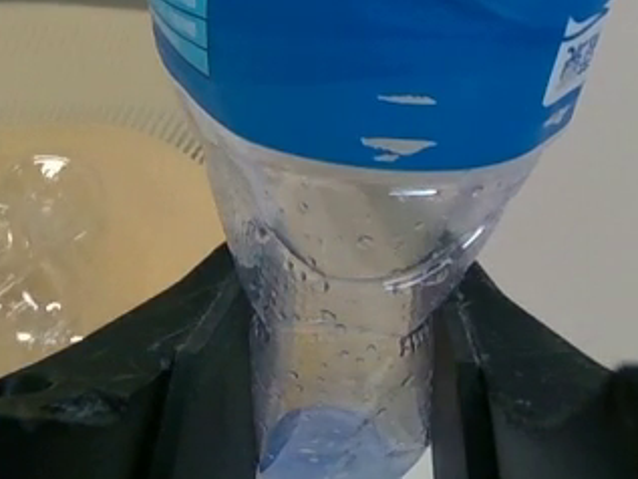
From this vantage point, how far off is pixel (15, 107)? 37.1 centimeters
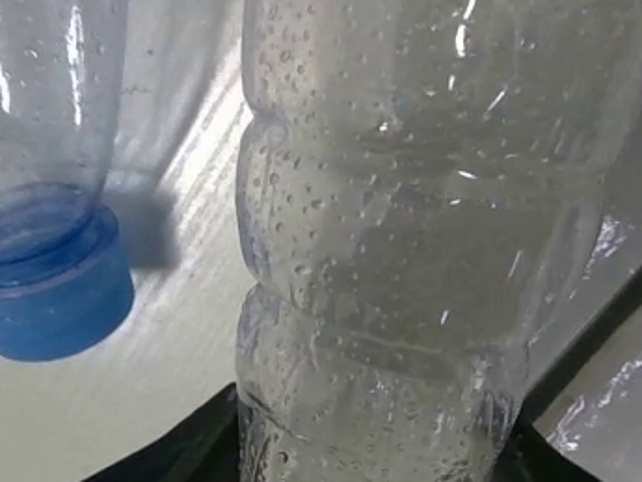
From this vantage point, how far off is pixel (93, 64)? 15.8 centimeters
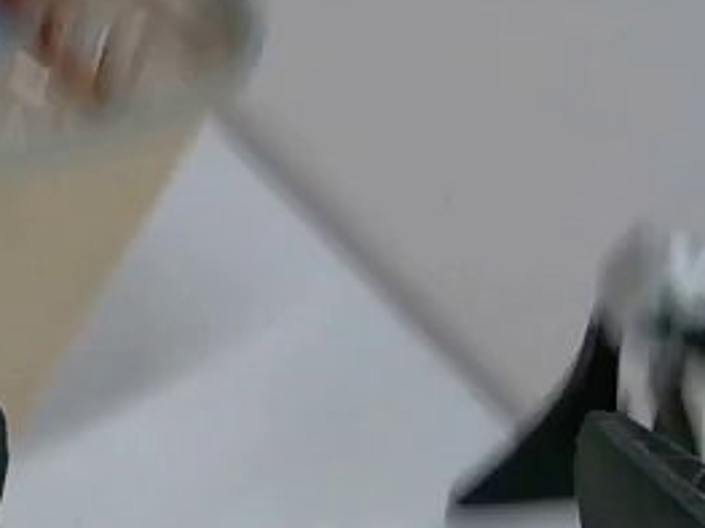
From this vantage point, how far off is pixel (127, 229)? 46.3 centimeters
